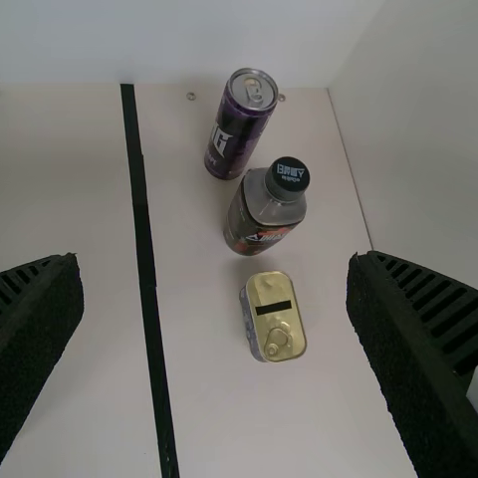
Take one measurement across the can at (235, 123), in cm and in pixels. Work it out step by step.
Actual size: about 5.3 cm
Edge pixels: (216, 117), (262, 131)
Size in pixels = sqrt((262 - 216)^2 + (131 - 117)^2) = 48 px
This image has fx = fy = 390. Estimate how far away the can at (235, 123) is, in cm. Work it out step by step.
Distance from the camera = focal length * actual size / size in pixels = 390 * 5.3 / 48 = 43.1 cm
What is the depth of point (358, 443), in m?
0.46
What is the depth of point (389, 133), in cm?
50.3
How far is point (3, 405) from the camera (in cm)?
6.9
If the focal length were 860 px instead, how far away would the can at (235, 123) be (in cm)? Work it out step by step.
Distance from the camera = focal length * actual size / size in pixels = 860 * 5.3 / 48 = 95.0 cm
